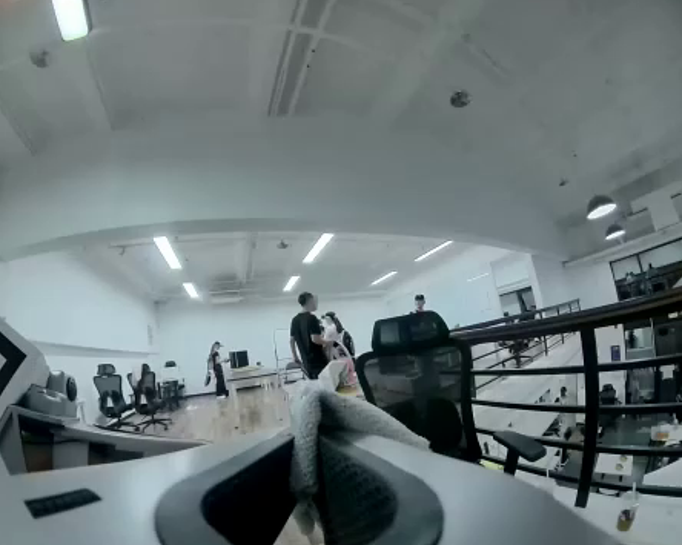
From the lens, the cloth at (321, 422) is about 0.3 ft away.
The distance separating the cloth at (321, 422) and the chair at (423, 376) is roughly 3.3 ft.
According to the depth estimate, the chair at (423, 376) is 3.1 ft from the camera.
